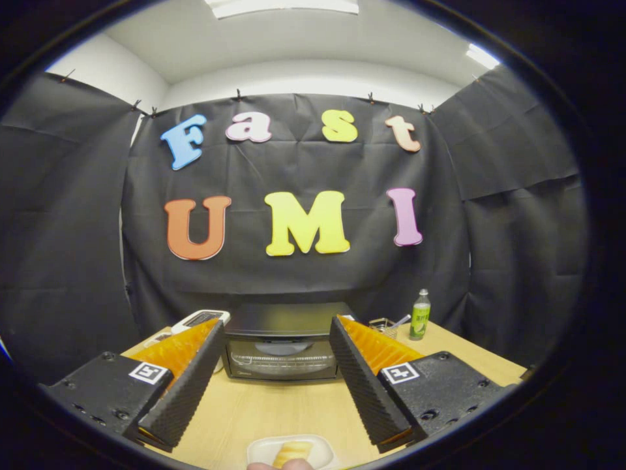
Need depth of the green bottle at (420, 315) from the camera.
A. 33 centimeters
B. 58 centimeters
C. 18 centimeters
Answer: B
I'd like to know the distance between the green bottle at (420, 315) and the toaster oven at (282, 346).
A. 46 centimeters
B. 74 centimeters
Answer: A
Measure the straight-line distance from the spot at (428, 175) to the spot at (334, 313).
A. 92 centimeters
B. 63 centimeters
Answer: A
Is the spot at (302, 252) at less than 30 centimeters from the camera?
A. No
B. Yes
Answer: A
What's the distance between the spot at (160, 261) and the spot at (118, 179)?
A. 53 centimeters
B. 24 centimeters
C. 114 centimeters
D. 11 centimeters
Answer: A
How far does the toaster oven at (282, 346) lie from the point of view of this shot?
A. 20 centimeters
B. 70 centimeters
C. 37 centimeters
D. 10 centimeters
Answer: C
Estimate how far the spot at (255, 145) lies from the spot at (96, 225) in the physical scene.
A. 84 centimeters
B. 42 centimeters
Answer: A
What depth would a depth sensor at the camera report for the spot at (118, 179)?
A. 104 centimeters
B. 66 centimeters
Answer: B
